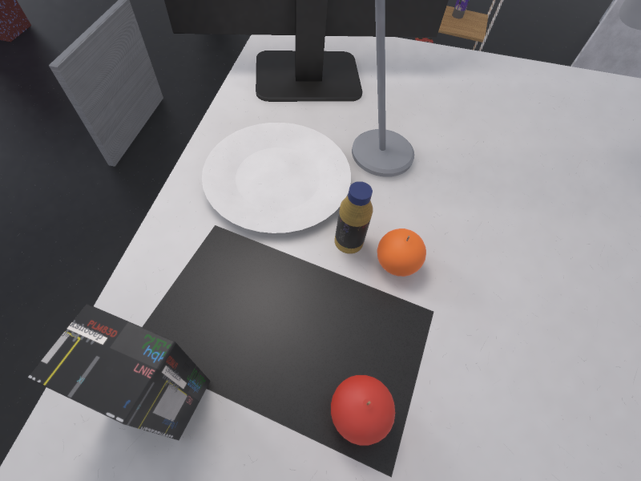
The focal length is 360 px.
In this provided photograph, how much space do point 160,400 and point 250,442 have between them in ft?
0.45

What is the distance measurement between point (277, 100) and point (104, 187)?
120.3cm

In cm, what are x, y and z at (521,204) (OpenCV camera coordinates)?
(34.5, -6.1, 62.8)

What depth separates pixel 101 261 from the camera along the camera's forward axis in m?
1.39

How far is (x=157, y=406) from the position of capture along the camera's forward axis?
323mm

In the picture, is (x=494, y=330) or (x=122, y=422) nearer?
(x=122, y=422)

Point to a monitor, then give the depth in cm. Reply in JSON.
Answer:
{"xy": [309, 38], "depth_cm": 68.9}

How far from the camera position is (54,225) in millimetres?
1463

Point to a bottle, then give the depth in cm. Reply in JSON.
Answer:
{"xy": [354, 218], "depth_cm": 48.1}

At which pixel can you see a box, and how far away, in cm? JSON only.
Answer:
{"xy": [123, 373], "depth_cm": 29.4}

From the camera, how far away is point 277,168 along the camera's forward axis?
24.94 inches

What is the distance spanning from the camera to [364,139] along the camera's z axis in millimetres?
667

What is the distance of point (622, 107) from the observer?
0.80 metres

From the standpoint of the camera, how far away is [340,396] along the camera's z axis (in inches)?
15.49

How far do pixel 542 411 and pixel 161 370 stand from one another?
44.3 cm

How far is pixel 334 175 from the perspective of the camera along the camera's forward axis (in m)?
0.62

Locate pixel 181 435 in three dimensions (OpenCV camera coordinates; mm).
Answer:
(-156, 219, 410)

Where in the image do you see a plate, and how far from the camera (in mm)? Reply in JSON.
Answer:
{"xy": [276, 177], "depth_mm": 622}

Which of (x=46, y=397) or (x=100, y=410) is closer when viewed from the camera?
(x=100, y=410)

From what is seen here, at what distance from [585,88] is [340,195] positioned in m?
0.67

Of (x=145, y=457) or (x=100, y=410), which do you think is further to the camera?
(x=145, y=457)
